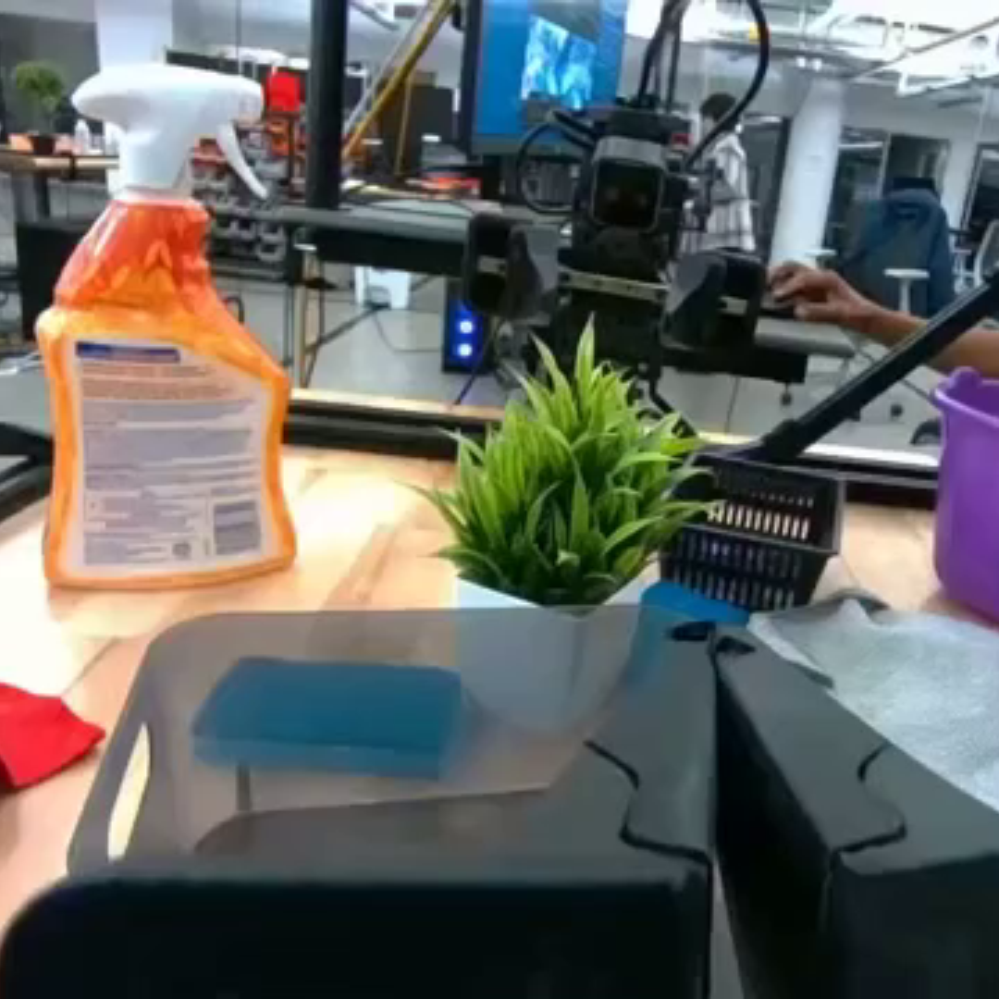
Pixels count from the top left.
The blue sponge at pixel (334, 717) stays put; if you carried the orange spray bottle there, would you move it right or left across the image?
Right.
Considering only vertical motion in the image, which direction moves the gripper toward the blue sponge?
Down.
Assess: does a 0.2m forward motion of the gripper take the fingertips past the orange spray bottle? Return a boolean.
False
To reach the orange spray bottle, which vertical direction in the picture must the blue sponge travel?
Up.
